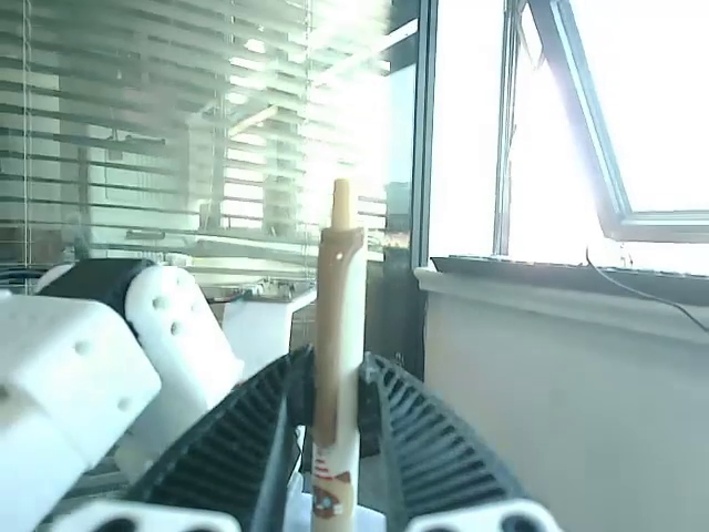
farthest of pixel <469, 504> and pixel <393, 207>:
pixel <393, 207>
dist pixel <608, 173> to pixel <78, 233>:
0.85m
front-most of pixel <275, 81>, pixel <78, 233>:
pixel <78, 233>
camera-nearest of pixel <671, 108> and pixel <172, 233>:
pixel <172, 233>
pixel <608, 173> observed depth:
0.91m
